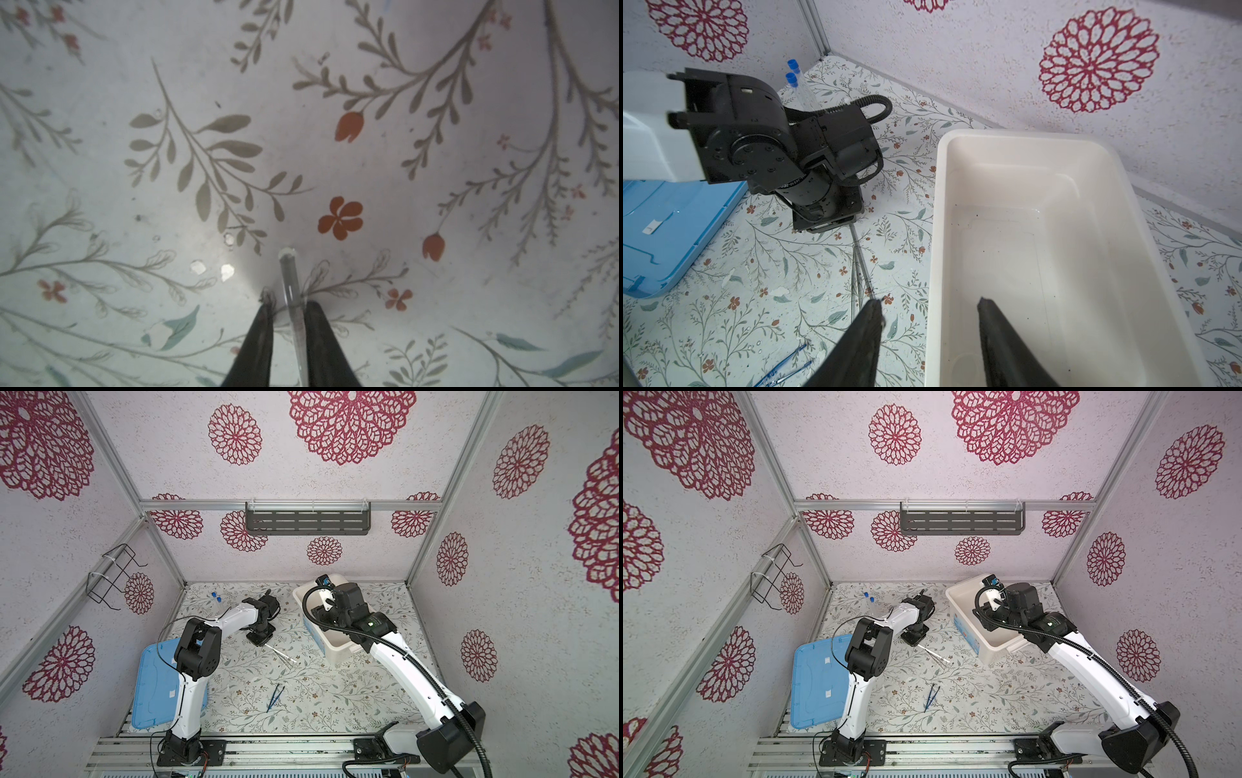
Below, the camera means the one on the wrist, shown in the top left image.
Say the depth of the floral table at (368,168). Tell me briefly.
Somewhere near 7.6 cm.
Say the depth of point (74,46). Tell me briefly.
Somewhere near 6.4 cm.
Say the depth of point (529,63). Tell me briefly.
Somewhere near 6.6 cm.
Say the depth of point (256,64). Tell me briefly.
Somewhere near 6.6 cm.
